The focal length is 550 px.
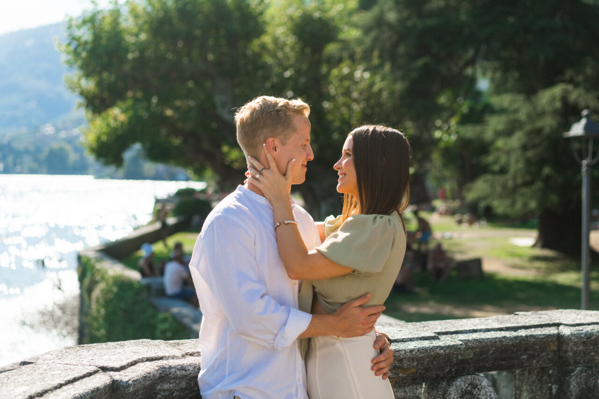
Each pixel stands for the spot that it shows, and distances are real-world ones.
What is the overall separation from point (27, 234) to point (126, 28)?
3385 centimetres

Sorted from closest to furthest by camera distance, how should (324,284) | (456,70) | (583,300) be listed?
(324,284), (583,300), (456,70)

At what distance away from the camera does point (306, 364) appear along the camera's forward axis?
7.49 ft

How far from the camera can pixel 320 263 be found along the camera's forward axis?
211 centimetres

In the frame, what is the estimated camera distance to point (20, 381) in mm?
1911

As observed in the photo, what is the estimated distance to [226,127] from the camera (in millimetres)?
16906

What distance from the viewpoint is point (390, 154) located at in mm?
2260

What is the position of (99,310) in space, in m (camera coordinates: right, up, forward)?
(-4.84, -2.70, 13.38)

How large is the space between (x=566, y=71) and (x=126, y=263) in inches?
651

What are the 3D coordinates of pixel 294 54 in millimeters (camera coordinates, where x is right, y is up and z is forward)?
(-164, 4427, 16875)

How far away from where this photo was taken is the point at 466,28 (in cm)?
1616

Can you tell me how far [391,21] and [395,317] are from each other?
9379 mm

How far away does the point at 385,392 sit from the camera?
2199 millimetres

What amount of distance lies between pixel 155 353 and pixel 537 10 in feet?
51.8

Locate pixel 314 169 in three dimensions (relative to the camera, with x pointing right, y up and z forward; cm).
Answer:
(44, 87, 1589)

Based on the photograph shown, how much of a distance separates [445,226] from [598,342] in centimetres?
2836

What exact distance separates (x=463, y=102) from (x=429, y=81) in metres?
13.8

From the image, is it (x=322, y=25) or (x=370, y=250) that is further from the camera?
(x=322, y=25)

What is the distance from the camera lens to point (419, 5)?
16906 mm

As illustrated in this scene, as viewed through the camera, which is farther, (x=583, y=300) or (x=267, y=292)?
(x=583, y=300)

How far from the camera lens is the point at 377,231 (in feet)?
6.98

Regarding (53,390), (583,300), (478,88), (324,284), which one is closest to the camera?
(53,390)
